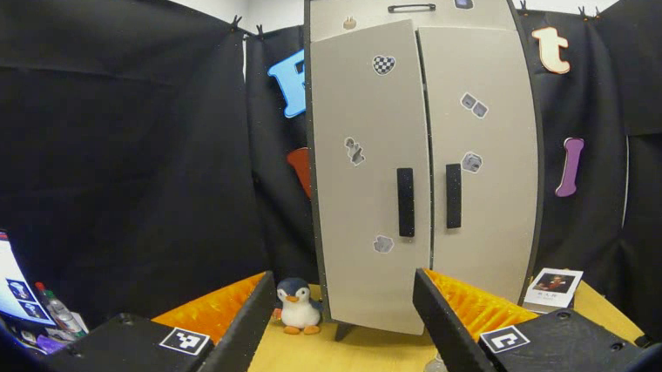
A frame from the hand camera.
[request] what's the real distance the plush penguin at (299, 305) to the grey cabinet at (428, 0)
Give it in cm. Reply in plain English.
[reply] approx 101.0 cm
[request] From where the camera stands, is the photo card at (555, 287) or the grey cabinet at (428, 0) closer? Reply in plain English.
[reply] The grey cabinet is nearer.
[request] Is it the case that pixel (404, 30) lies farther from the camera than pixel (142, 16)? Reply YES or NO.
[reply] NO
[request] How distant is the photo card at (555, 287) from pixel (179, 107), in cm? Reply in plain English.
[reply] ~141.6 cm
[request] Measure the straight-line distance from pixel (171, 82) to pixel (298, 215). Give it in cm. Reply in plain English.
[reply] 86.2 cm or so.
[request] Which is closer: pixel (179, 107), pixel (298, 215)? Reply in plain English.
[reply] Pixel (179, 107) is in front.
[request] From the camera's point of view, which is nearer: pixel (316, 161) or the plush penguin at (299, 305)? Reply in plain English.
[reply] Pixel (316, 161) is closer to the camera.
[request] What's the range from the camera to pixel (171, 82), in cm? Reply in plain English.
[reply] 84.6 cm from the camera.
